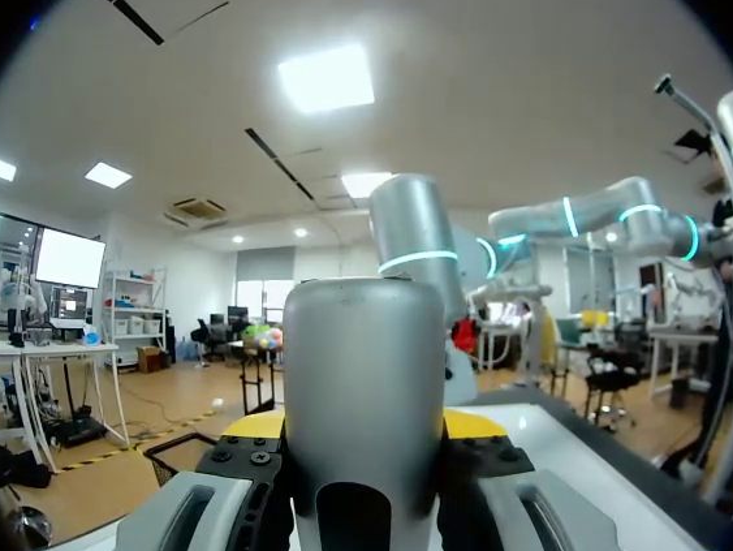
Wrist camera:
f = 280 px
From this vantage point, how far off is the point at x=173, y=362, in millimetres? 3844 millimetres
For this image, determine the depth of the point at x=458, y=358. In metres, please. 0.283 metres
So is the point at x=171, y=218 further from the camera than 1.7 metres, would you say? yes
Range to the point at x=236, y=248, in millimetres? 5403 millimetres
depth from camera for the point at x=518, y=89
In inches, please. 60.7 inches
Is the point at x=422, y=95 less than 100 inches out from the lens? yes
